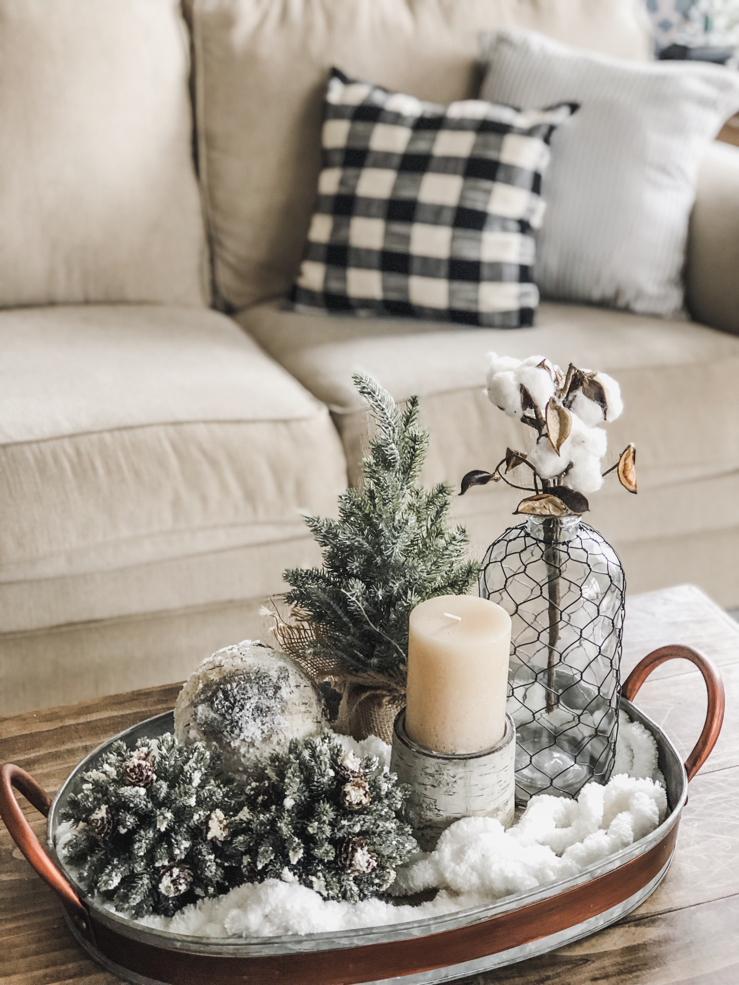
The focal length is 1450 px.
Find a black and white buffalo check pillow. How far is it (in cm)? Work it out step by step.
Position in the image: (426, 207)
Endpoints: (303, 256), (575, 108)
Apparent span = sqrt((575 - 303)^2 + (256 - 108)^2) = 310 px
Actual span: about 47.4 cm
Depth = focal length * actual span / apparent span = 1450 * 47.4 / 310 = 221.7 cm
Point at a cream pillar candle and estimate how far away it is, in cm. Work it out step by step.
Position in the image: (458, 674)
Endpoints: (452, 751), (462, 595)
Apparent span = sqrt((462 - 452)^2 + (751 - 595)^2) = 156 px
Actual span: about 12.0 cm
Depth = focal length * actual span / apparent span = 1450 * 12.0 / 156 = 111.5 cm
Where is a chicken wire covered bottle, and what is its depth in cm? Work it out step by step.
Position in the image: (559, 649)
Endpoints: (551, 517), (569, 795)
Apparent span = sqrt((569 - 551)^2 + (795 - 517)^2) = 279 px
Actual span: about 24.0 cm
Depth = focal length * actual span / apparent span = 1450 * 24.0 / 279 = 124.7 cm
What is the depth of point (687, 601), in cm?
159.0
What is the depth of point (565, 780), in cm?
124.7
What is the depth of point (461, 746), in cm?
112.1
